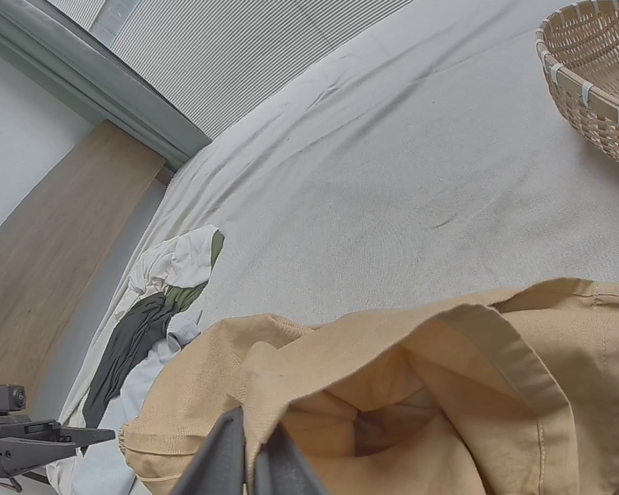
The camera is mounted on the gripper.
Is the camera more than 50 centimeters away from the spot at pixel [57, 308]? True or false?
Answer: True.
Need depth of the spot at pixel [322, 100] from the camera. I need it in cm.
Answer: Around 66.0 centimeters.
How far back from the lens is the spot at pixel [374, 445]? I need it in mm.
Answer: Around 164 millimeters.
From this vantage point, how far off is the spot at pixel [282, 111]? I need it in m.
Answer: Around 0.812 meters.
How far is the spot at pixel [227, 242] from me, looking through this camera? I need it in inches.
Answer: Around 20.7 inches.
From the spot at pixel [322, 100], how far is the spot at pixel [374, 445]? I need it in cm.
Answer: Around 69.8 centimeters.
